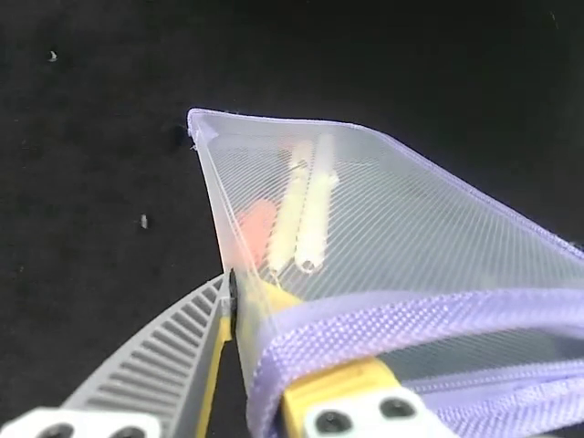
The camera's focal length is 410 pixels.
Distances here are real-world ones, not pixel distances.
Question: dist pixel (x=61, y=313) to pixel (x=182, y=51)? No need to be exact.
Answer: Just about 18 cm.

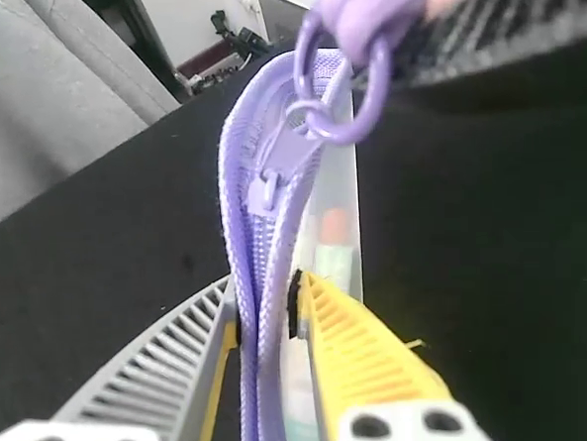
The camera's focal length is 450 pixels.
Question: dist the slider near (x=269, y=188) to the pouch near (x=241, y=167)? No need to be exact.
Answer: Just about 1 cm.

